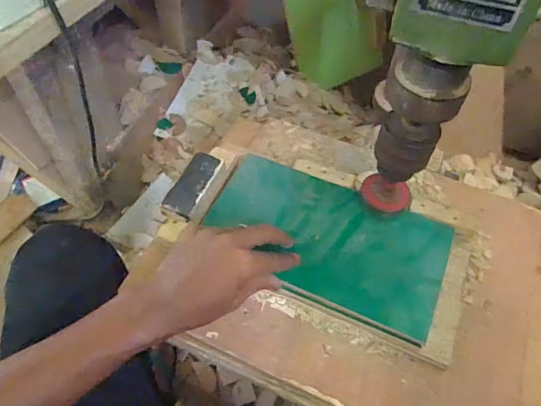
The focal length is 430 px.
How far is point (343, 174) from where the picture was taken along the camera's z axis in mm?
510

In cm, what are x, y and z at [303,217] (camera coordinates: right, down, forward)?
(3.5, 1.6, 46.2)

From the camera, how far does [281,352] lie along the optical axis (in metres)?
0.418

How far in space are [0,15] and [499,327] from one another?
560 millimetres

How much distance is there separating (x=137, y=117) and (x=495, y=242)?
0.653 metres

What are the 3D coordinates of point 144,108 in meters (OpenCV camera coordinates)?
(-0.248, -0.187, 0.851)

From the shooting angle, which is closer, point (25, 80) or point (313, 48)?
point (25, 80)

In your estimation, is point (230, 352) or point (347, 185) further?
point (347, 185)

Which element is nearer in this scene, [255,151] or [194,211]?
[194,211]

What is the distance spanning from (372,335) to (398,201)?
142 mm

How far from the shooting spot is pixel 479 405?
390mm

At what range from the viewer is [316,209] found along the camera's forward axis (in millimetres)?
470

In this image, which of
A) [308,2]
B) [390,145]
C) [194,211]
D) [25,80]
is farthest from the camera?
[308,2]

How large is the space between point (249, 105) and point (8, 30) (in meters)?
0.506

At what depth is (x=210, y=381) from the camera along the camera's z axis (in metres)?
0.748

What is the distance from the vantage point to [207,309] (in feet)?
1.212

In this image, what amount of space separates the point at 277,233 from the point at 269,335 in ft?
0.337

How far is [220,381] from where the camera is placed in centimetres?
75.0

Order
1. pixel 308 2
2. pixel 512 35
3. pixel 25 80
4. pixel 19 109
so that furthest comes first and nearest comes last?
pixel 308 2 → pixel 19 109 → pixel 25 80 → pixel 512 35

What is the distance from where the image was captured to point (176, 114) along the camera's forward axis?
0.870 metres

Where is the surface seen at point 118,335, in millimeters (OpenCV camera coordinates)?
(-120, 105, 340)

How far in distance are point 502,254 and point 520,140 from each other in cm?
51.2

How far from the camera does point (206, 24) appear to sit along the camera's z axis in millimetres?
1034
